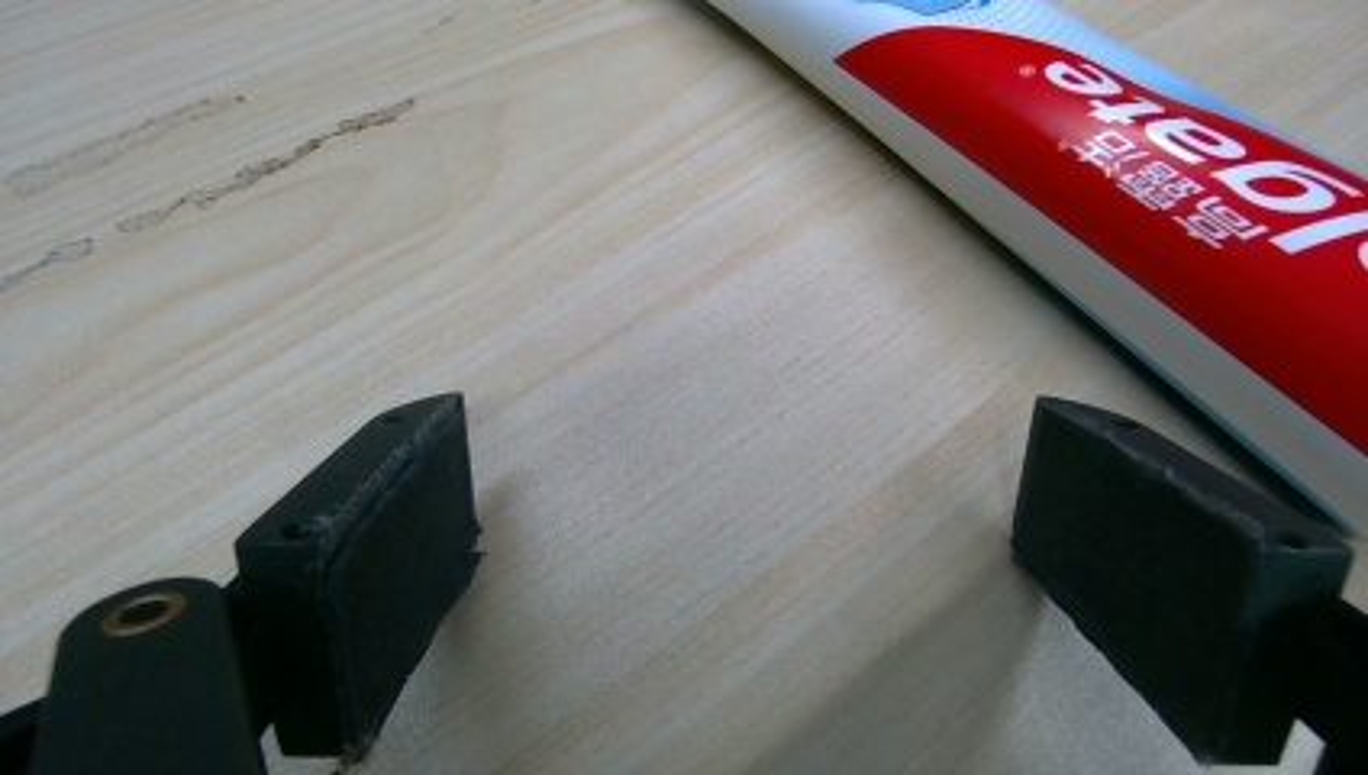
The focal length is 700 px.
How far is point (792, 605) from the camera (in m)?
0.10
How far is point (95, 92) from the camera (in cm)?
14.8
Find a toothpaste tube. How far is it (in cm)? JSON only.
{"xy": [1188, 224], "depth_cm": 9.7}
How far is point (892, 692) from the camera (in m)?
0.09
